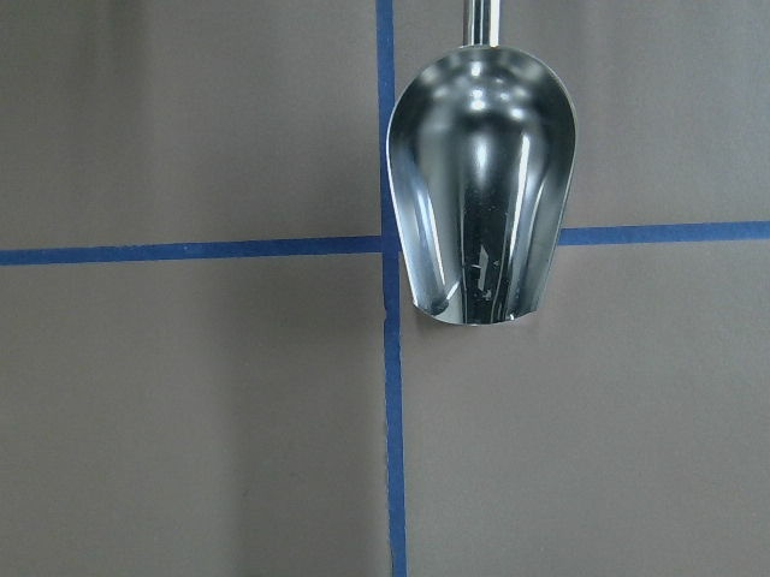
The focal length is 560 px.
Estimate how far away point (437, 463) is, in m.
0.331
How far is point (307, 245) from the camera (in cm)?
33.8
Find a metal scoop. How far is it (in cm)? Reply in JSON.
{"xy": [483, 126], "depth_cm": 29.0}
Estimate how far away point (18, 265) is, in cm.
35.6
